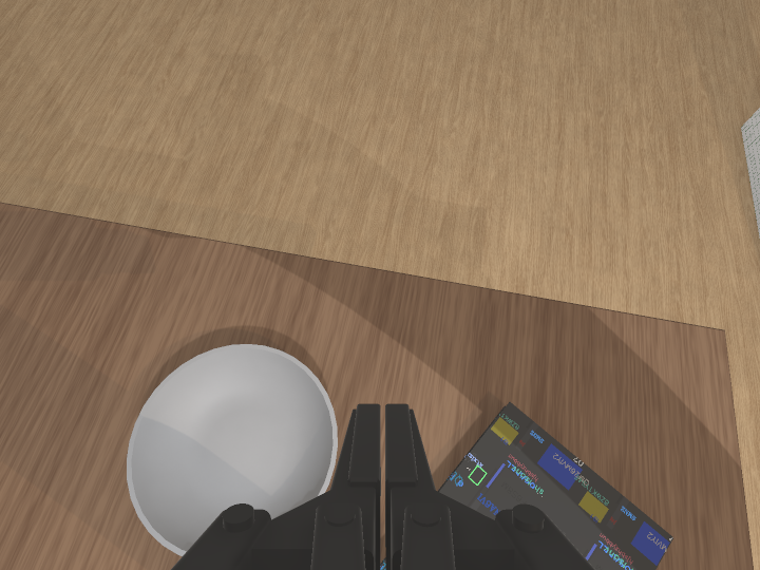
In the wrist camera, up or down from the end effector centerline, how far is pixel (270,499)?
13.3 centimeters down
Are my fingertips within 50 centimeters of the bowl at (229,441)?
yes
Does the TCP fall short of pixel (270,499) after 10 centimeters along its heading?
yes
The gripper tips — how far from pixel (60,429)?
approx. 31.4 centimeters
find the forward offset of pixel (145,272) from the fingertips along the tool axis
approx. 27.0 centimeters
